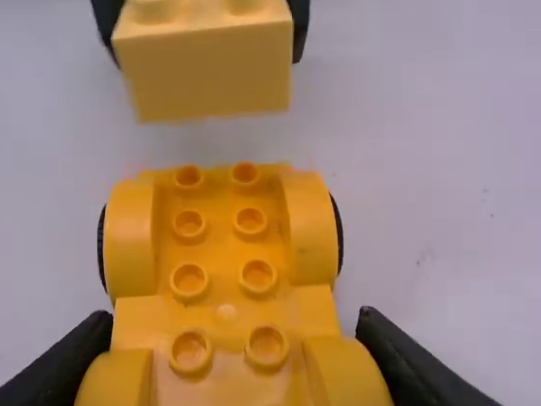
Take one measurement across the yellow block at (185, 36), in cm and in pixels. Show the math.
Physical size ≈ 3.1 cm
Endpoints: (112, 39), (291, 34)
Size in the image = √((291 − 112)² + (39 − 34)²) = 179 px
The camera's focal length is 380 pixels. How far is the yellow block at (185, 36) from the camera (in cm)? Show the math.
Depth = focal length × physical size / size in the image = 380 × 3.1 / 179 = 6.6 cm
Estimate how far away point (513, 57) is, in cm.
19.2
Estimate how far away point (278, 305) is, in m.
0.086
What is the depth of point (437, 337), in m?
0.105
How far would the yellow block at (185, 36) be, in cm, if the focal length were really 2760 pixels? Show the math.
Depth = focal length × physical size / size in the image = 2760 × 3.1 / 179 = 47.8 cm
